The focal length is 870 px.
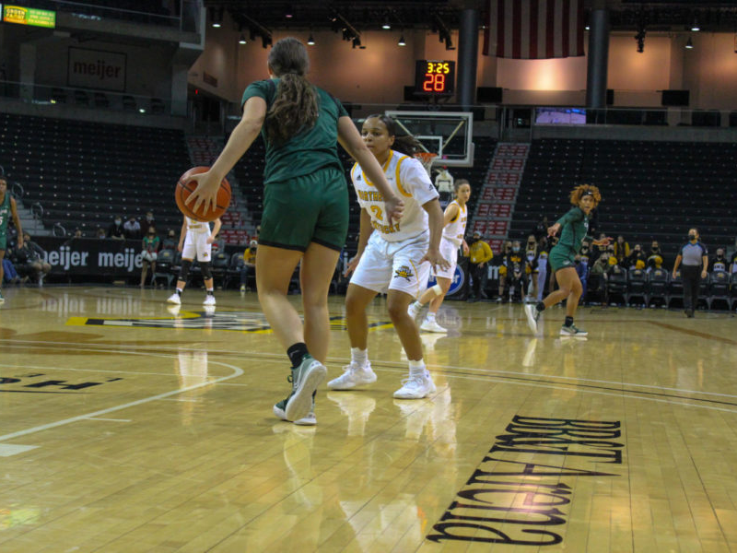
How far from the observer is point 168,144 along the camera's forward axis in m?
30.8

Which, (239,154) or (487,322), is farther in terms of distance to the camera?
(487,322)

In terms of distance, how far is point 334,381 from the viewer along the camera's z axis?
5413 millimetres

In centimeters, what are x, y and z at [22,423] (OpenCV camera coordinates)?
(-156, 66, 390)

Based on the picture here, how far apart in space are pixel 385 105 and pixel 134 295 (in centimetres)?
1673

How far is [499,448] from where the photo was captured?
3.75 metres

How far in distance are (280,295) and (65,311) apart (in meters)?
7.99

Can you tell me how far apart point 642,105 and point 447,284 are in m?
29.3

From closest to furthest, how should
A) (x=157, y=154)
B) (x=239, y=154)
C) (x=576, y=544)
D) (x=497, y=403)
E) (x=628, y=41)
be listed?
(x=576, y=544) < (x=239, y=154) < (x=497, y=403) < (x=157, y=154) < (x=628, y=41)

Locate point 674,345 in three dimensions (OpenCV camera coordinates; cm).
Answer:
(351, 79, 993)

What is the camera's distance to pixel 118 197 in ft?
86.2

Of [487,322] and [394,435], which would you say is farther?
[487,322]

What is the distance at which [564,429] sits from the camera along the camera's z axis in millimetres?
4274

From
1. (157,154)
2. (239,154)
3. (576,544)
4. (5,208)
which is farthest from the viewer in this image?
(157,154)

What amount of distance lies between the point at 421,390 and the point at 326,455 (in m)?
1.74

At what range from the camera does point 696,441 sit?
4.08 meters

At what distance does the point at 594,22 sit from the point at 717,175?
8.25 metres

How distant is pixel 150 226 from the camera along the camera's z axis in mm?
22648

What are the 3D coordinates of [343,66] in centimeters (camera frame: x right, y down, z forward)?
(-116, -961, 3971)

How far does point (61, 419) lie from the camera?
4.02 metres

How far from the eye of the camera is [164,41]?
30.5 meters

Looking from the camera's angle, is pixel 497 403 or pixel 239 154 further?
pixel 497 403

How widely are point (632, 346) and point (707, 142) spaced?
22.7m
